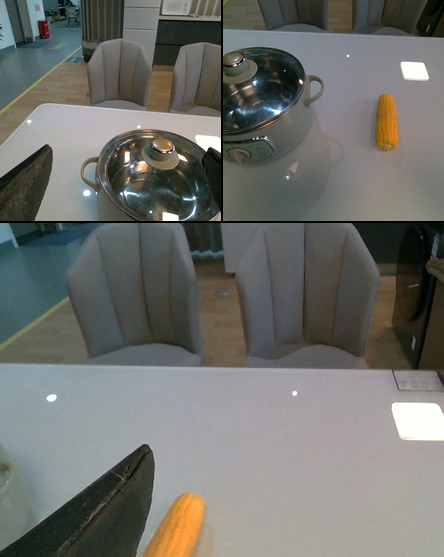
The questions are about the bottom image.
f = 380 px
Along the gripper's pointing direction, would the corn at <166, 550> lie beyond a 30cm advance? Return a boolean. false
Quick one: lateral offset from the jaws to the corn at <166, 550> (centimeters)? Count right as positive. -12.4
